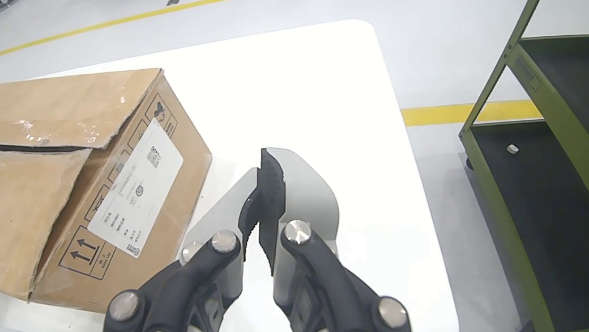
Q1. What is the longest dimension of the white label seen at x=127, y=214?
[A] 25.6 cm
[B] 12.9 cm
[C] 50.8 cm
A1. B

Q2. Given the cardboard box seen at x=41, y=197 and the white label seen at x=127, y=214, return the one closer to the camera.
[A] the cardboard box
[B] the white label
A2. A

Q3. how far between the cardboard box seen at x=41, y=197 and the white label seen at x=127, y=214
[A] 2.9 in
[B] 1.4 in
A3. A

